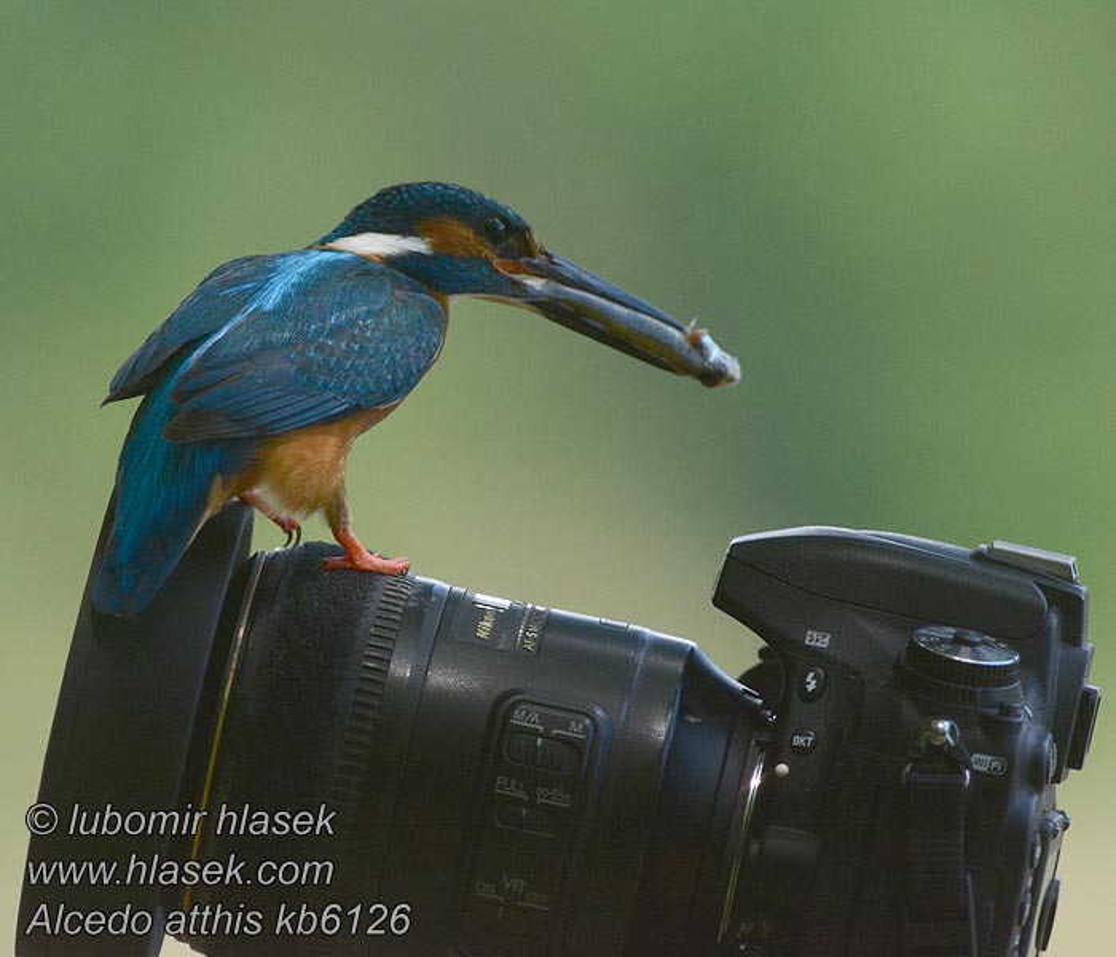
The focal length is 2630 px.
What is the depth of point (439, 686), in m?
0.568
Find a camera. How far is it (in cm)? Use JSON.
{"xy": [566, 761], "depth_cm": 56.4}
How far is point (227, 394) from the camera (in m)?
0.567
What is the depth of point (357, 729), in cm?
56.2
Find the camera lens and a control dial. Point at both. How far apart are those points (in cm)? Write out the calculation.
Camera lens: pixel (461, 775), depth: about 56.4 cm
Control dial: pixel (962, 657), depth: about 55.5 cm
Offset in the image plane: about 10.9 cm
Depth offset = 56.4 - 55.5 = 0.9 cm
Straight-line distance = sqrt(offset in the image plane^2 + depth offset^2) = sqrt(10.9^2 + 0.9^2) = 10.9 cm
